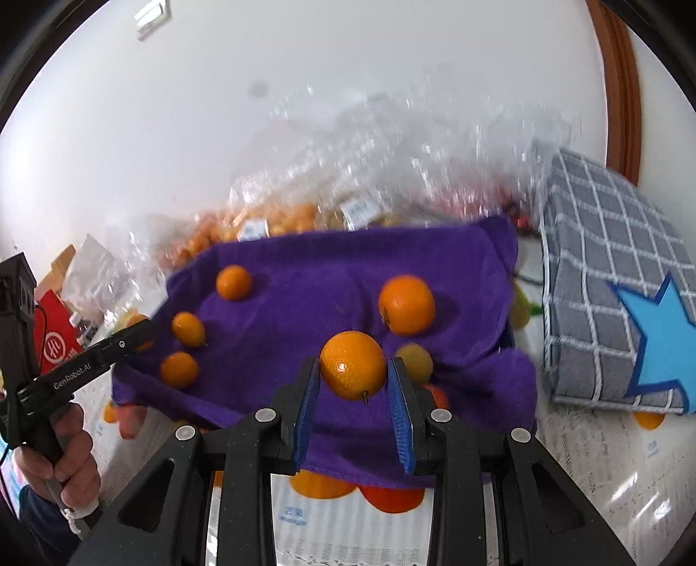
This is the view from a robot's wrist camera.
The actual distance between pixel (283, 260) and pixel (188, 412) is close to 7.8 inches.
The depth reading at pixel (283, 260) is 11.7 inches.
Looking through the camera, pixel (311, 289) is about 10.3 inches away.
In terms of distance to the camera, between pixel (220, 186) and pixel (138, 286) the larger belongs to pixel (220, 186).
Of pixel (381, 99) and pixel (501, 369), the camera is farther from pixel (381, 99).
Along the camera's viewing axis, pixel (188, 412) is 5.8 inches out.
